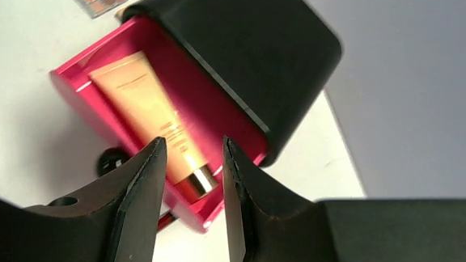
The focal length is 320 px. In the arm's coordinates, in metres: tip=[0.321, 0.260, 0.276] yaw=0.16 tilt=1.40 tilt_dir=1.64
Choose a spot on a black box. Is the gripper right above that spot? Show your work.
Black box: pixel (264, 40)
Where the gripper would land: (91, 220)
Error right in the picture ≈ 0.106 m
Error up in the picture ≈ 0.155 m
Picture right, in the arm's axes = (cos(yaw), sin(yaw)) = (cos(0.16), sin(0.16)) = (0.987, 0.159)
Picture up, in the arm's axes = (-sin(yaw), cos(yaw)) = (-0.159, 0.987)
Move = error right × picture right + error up × picture up = 0.106 × (0.987, 0.159) + 0.155 × (-0.159, 0.987) = (0.080, 0.170) m
Target = tip + move = (0.321, 0.260) + (0.080, 0.170) = (0.401, 0.430) m
Distance to move = √(0.080² + 0.170²) = 0.188 m
Lined up (within 0.02 m)? 0.188 ≥ 0.02, so no
